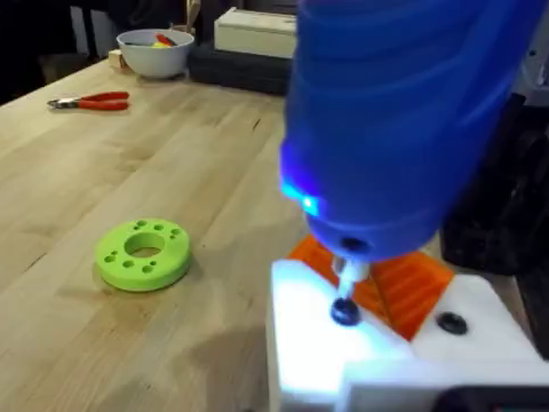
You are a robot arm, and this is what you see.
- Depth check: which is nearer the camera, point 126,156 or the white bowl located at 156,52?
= point 126,156
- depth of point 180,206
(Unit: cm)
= 48.1
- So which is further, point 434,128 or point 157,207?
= point 157,207
